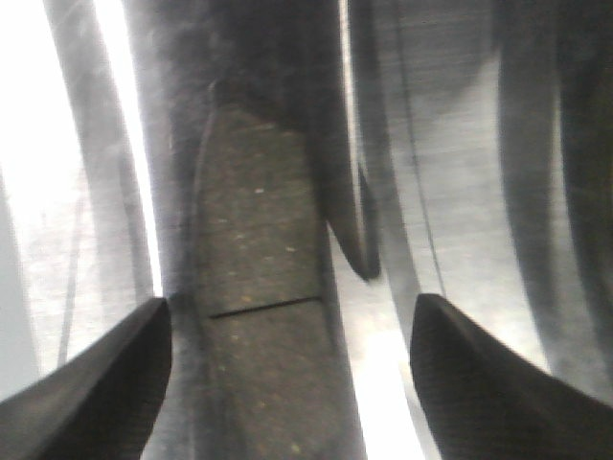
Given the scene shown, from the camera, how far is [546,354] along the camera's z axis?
15.4cm

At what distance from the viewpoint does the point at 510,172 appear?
14.7 centimetres

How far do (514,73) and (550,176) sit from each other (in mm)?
34

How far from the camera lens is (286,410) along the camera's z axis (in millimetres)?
137

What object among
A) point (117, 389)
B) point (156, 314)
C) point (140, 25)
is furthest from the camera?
point (140, 25)

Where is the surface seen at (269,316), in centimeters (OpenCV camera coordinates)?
(-0.7, 3.0, 13.3)

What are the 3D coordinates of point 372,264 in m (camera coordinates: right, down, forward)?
(0.024, 0.017, 0.146)

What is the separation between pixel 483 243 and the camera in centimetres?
14.9

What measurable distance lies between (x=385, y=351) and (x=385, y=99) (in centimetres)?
7.8

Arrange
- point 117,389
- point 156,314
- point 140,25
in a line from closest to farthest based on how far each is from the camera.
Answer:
point 117,389 → point 156,314 → point 140,25

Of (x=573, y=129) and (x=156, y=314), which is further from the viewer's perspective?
(x=573, y=129)

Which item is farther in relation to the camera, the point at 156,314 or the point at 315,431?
the point at 315,431

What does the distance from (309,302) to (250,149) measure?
0.151 ft

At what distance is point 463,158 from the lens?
14.5cm

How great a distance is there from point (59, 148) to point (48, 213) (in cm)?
1.9

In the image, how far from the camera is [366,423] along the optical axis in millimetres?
150

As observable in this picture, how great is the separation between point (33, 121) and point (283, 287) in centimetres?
8.4

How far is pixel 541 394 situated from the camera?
0.241 ft

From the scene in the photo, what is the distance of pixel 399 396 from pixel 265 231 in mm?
71

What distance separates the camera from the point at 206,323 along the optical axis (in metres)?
0.135

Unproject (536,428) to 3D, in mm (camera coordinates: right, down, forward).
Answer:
(33, 30, 65)

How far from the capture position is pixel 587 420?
0.216 feet
